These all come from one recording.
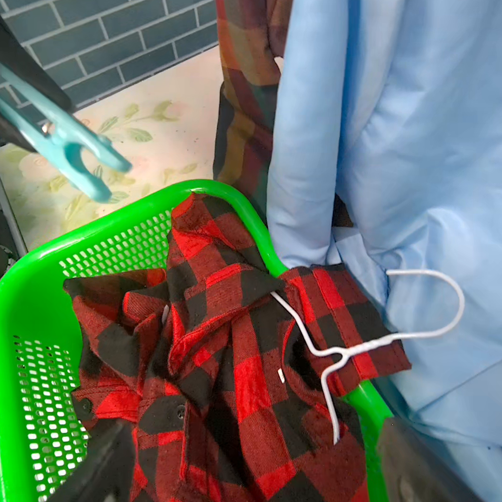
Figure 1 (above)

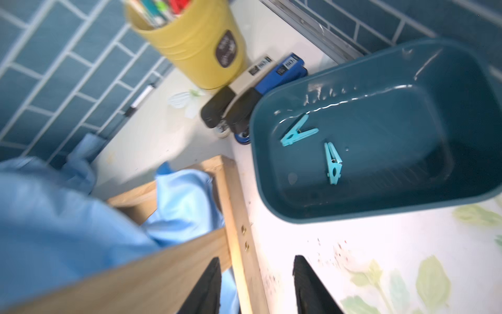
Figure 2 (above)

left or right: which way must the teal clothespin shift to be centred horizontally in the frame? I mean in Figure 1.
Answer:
right
